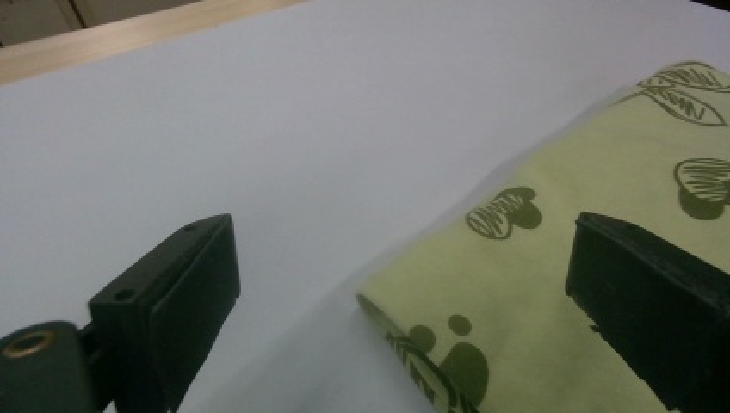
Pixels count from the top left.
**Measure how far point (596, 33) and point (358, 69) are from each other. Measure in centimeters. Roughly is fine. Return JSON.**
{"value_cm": 21}

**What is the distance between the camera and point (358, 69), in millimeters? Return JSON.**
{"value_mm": 245}

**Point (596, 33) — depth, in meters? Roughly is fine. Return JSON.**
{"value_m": 0.30}

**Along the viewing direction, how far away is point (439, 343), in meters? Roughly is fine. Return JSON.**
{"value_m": 0.11}

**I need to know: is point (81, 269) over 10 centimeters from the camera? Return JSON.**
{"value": true}

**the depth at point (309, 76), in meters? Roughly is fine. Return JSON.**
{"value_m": 0.24}

